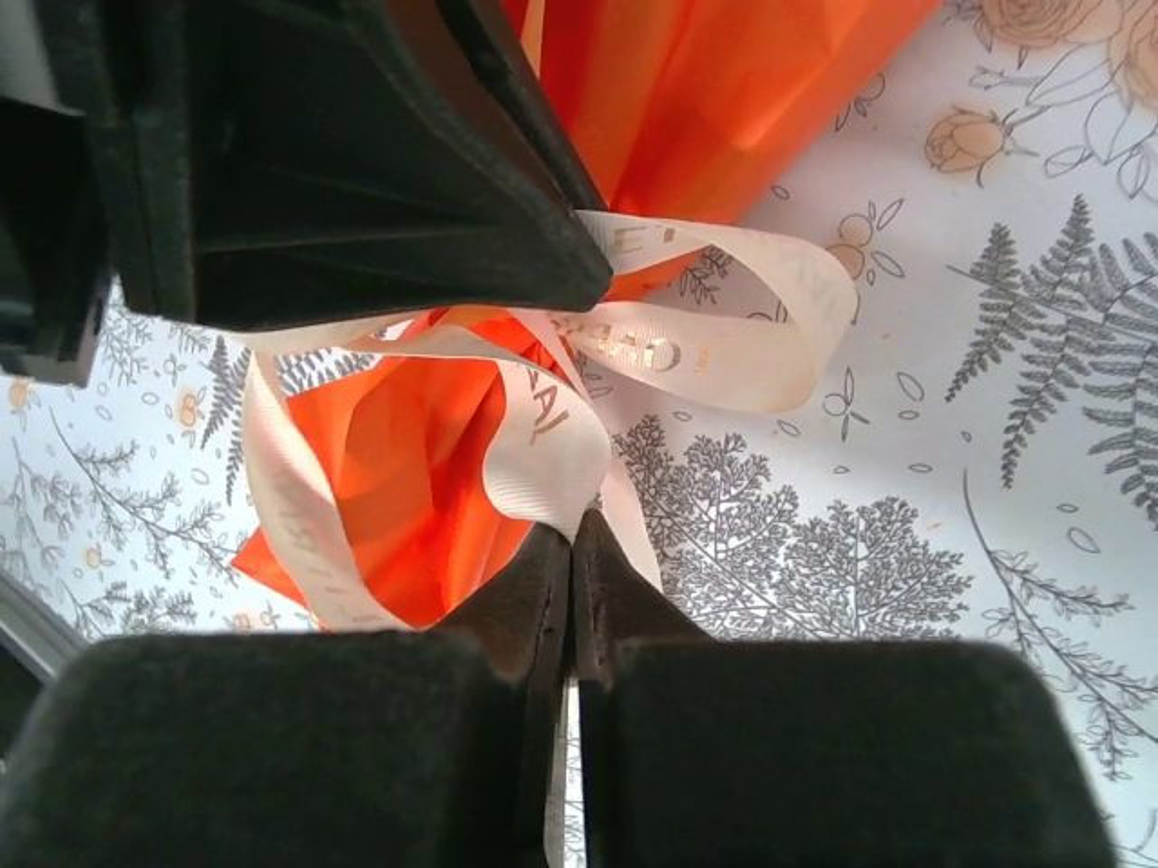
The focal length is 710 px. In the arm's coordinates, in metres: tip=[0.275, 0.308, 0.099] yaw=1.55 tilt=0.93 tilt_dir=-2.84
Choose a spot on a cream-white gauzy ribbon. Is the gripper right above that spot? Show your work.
Cream-white gauzy ribbon: pixel (724, 353)
Where the gripper would land: (682, 490)
Gap right in the picture ≈ 0.021 m
Gap up in the picture ≈ 0.039 m
Picture right, in the arm's axes = (cos(yaw), sin(yaw)) = (cos(1.55), sin(1.55)) = (0.021, 1.000)
Picture up, in the arm's axes = (-sin(yaw), cos(yaw)) = (-1.000, 0.021)
Move = gap right × picture right + gap up × picture up = 0.021 × (0.021, 1.000) + 0.039 × (-1.000, 0.021) = (-0.039, 0.022) m
New position = tip + move = (0.275, 0.308) + (-0.039, 0.022) = (0.236, 0.330) m
Length of the move = √((-0.039)² + 0.022²) = 0.045 m
Lined up (within 0.02 m)? 0.045 ≥ 0.02, so no
